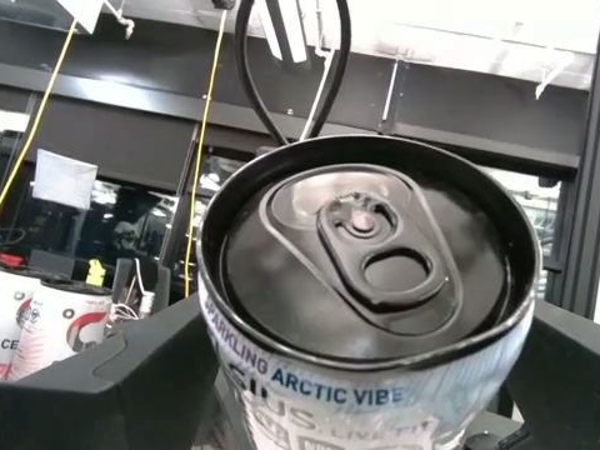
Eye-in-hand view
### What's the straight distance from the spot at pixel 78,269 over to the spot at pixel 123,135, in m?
Around 1.06 m

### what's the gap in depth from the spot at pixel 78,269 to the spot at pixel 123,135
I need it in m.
Around 0.57 m

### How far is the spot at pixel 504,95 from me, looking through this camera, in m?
Around 2.86 m

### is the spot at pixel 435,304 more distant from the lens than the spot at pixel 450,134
No

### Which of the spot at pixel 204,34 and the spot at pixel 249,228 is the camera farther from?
The spot at pixel 204,34

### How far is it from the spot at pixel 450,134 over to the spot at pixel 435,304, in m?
Around 3.05 m

